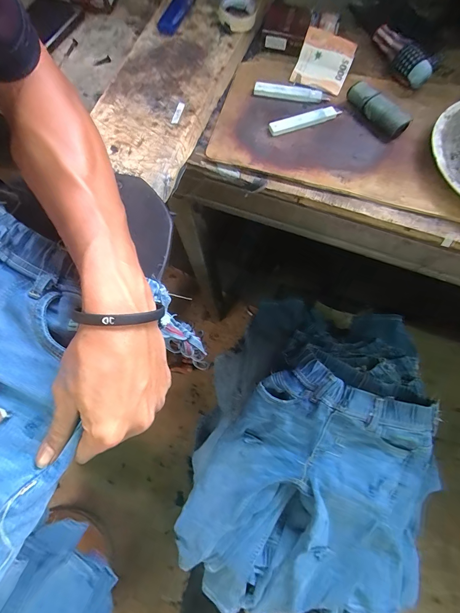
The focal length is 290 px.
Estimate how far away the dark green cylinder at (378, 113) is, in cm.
34.7
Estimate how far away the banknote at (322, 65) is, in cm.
37.1
